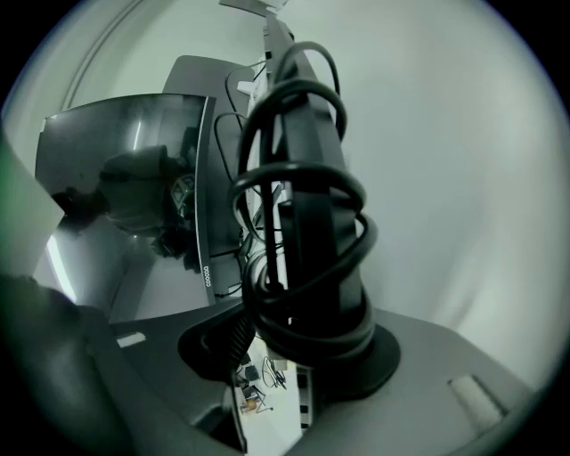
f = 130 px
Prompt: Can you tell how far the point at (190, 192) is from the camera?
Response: 7.0 inches.

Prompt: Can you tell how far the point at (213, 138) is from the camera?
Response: 7.4 inches.

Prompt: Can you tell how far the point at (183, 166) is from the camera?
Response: 6.3 inches.

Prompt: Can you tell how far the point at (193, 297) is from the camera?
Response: 8.4 inches.

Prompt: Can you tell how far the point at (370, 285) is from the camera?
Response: 3.6 inches.

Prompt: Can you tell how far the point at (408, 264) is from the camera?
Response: 2.7 inches.

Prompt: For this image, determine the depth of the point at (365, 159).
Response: 3.4 inches.

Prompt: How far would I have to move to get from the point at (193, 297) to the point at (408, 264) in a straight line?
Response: 12.3 inches.

